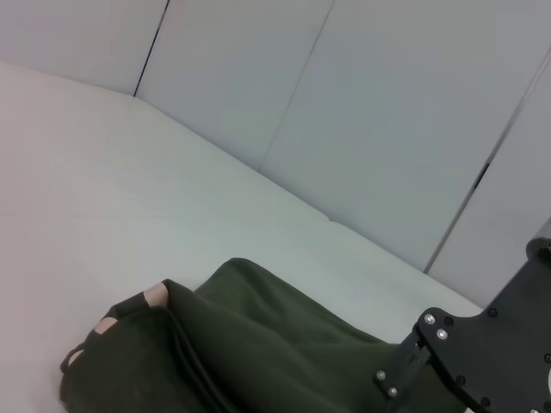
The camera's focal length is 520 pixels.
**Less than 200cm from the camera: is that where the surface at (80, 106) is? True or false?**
True

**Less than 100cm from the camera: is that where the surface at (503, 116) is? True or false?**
True

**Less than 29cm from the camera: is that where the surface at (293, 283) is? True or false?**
False

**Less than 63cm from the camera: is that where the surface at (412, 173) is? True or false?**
False

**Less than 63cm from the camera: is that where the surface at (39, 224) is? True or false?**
True

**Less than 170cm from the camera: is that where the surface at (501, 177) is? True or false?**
True

